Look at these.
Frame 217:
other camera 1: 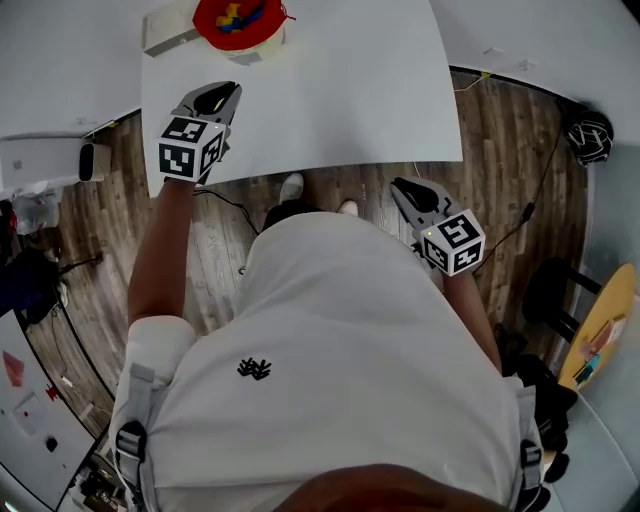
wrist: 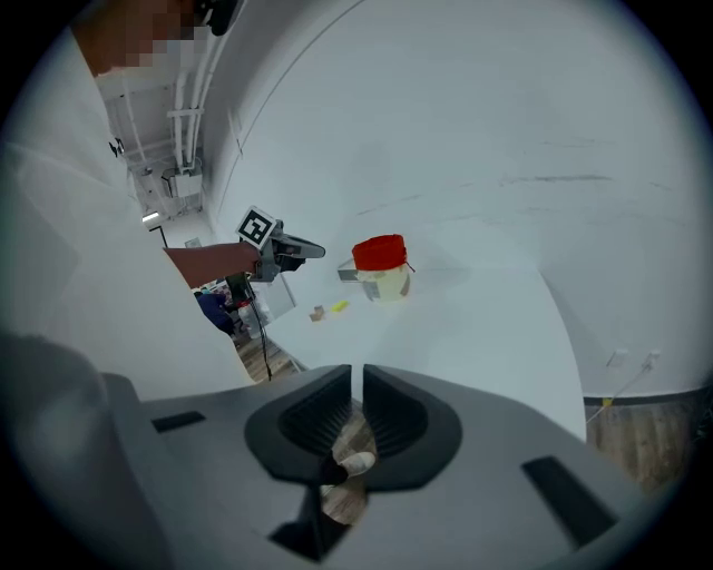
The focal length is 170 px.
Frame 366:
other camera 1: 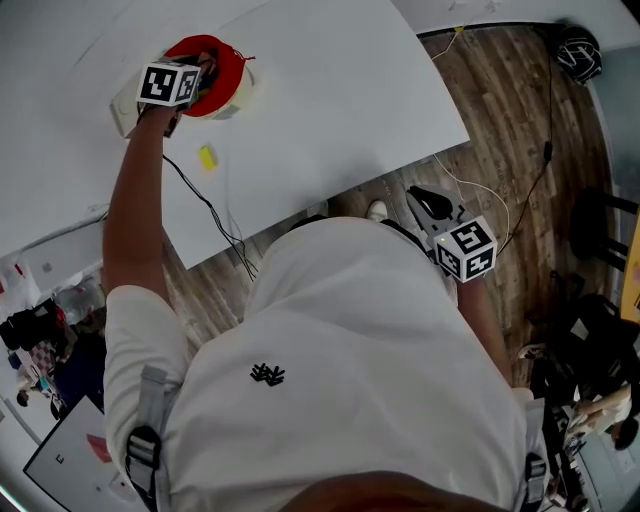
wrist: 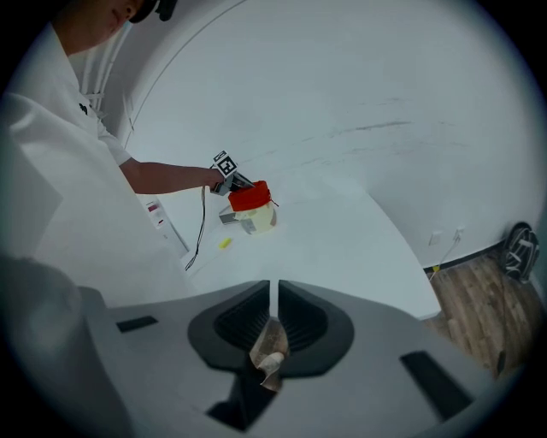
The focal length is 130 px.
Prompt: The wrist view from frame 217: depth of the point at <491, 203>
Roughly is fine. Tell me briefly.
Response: 0.45 m, roughly.

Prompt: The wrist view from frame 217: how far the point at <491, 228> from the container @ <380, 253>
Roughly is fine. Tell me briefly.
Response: Estimated: 0.41 m.

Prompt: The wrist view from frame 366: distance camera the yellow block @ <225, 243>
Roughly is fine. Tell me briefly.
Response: I'd estimate 0.55 m.

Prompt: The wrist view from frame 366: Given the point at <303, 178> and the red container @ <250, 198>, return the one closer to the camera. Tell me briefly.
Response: The closer one is the red container @ <250, 198>.

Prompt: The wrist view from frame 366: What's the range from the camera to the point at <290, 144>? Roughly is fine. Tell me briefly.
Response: It's 0.60 m away.

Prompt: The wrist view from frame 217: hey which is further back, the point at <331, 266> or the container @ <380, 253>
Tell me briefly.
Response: The point at <331, 266>, by depth.

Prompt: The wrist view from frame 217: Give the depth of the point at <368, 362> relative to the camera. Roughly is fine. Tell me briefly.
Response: 0.34 m, roughly.

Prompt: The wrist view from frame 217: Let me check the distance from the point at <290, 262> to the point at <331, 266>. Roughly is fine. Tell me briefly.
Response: About 0.74 m apart.

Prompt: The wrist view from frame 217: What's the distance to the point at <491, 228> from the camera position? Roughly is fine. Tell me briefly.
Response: 0.48 m or so.

